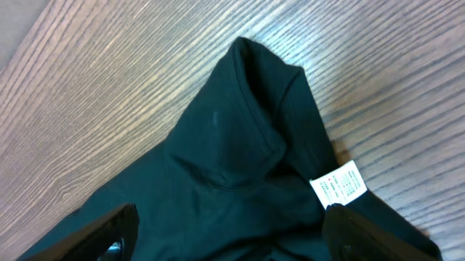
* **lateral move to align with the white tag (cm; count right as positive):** 8.3
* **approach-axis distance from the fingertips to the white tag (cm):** 7.2
